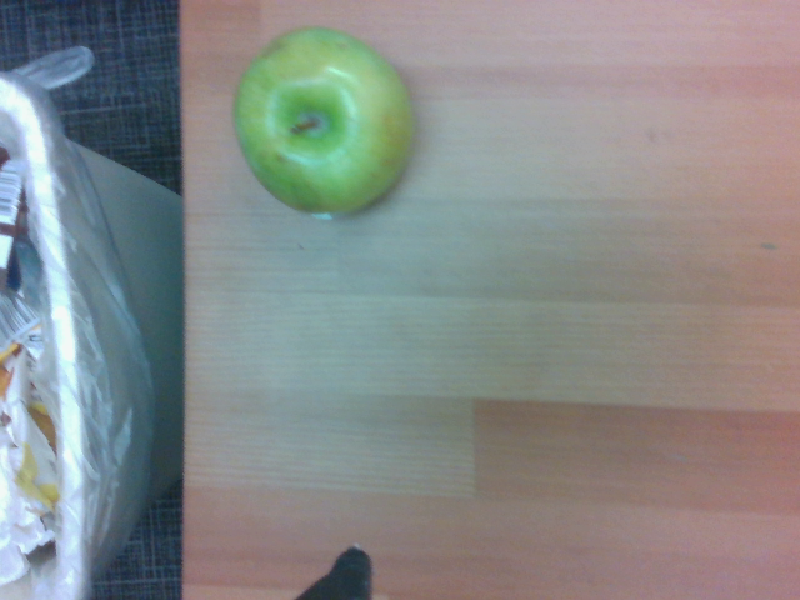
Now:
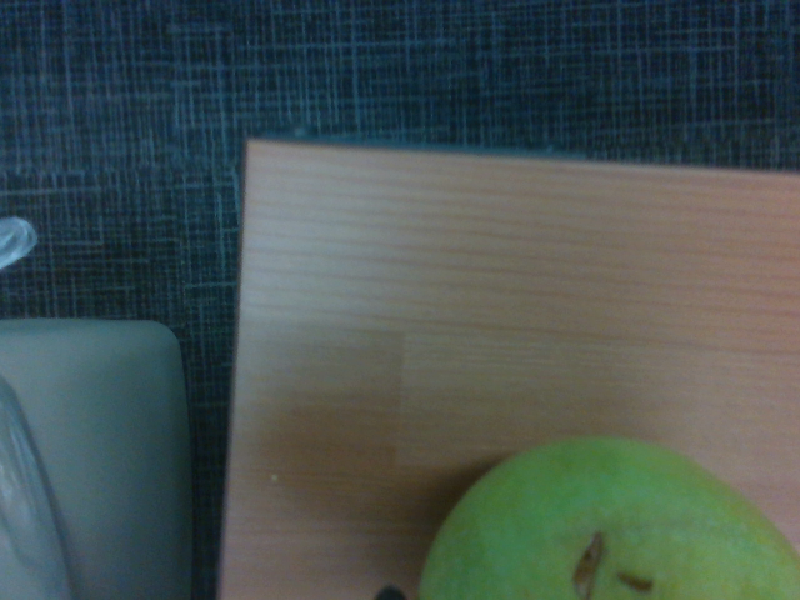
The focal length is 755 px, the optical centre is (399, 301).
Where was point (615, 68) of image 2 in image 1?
out of view
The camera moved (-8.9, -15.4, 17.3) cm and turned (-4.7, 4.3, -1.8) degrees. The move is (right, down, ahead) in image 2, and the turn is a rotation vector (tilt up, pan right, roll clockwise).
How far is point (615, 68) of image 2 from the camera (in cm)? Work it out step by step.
In image 1: out of view, so can't triangulate
Depth ≈ 27.6 cm
